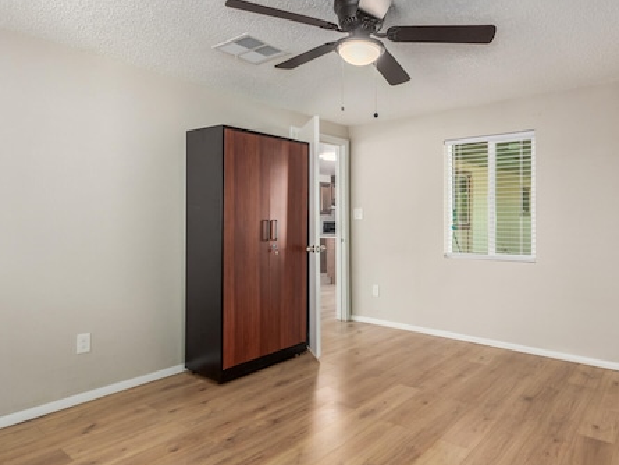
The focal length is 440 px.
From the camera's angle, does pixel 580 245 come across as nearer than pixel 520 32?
No

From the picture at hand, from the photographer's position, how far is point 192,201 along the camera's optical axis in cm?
354

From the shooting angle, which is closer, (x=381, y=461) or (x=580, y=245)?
(x=381, y=461)

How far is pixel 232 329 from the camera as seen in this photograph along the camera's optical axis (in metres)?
3.35

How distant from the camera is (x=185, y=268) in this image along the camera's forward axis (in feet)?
11.9

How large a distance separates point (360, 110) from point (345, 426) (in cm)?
302

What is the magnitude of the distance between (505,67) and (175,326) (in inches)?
125

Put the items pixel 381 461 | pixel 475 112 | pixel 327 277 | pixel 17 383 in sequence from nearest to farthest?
1. pixel 381 461
2. pixel 17 383
3. pixel 475 112
4. pixel 327 277

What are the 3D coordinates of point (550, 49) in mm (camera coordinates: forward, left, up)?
(2679, -1580, 1200)

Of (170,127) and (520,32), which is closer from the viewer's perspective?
(520,32)

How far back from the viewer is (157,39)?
282 centimetres

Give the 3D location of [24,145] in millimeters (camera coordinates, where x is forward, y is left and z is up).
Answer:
(2846, 1712, 533)

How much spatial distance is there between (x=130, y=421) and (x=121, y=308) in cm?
82

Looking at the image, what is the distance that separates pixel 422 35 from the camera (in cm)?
201

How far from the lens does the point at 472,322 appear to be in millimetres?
4137

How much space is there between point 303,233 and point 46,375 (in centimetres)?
205

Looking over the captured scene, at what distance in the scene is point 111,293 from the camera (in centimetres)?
325

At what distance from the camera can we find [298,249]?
3854mm

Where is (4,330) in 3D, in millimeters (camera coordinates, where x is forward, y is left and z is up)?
(2793, 1761, -568)

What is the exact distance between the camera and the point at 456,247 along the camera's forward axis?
4.32 meters

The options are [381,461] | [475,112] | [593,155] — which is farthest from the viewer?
[475,112]

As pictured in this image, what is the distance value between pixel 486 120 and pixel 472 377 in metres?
2.33

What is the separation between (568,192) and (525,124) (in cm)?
72
